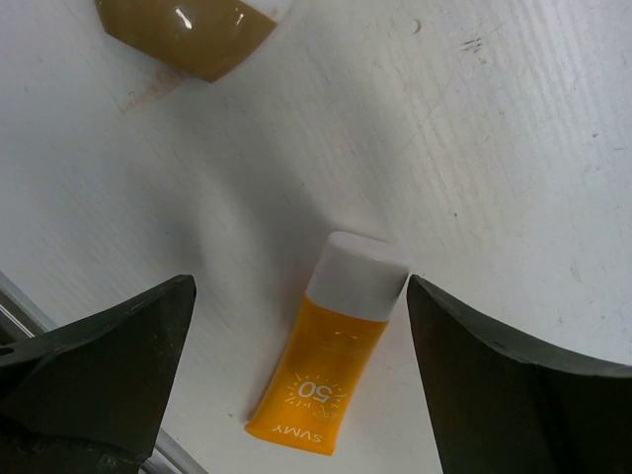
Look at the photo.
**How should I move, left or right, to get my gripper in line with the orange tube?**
right

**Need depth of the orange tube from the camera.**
16 centimetres

